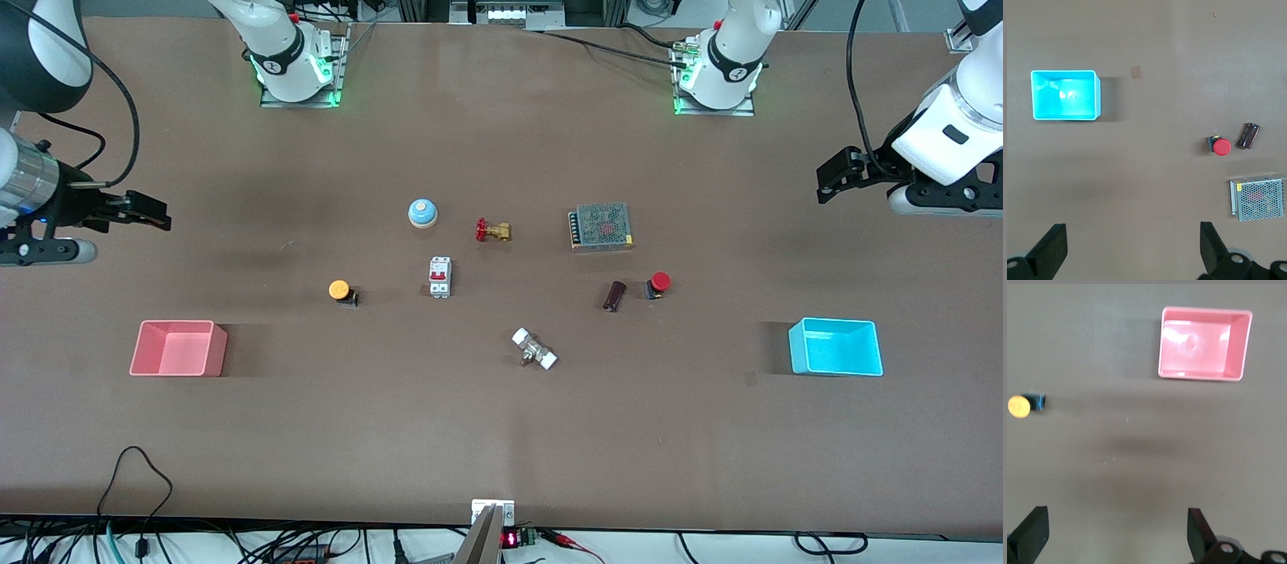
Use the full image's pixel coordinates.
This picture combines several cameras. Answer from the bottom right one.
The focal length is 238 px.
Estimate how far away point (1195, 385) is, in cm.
47.9
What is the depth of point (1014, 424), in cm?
50.9
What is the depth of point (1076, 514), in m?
0.57
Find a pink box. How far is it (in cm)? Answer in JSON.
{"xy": [1204, 343], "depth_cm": 45.5}
